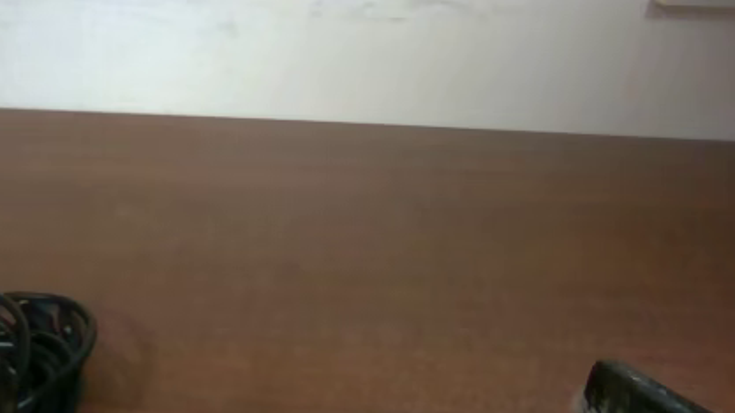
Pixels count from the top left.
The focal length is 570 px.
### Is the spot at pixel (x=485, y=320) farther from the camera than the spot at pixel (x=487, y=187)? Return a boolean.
False

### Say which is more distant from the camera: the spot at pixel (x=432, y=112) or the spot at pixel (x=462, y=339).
The spot at pixel (x=432, y=112)

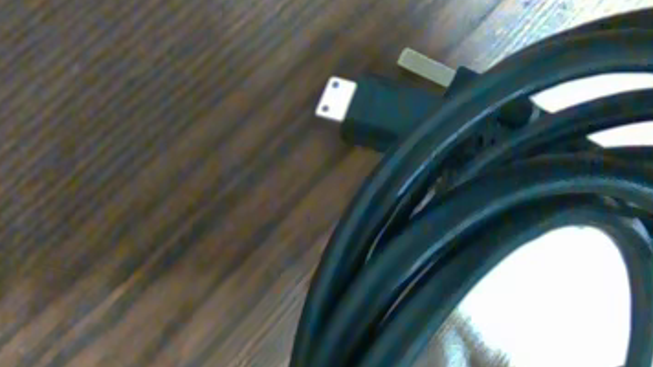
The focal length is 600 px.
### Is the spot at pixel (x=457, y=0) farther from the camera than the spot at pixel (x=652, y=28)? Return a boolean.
True

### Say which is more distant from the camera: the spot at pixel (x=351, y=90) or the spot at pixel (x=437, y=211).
The spot at pixel (x=351, y=90)

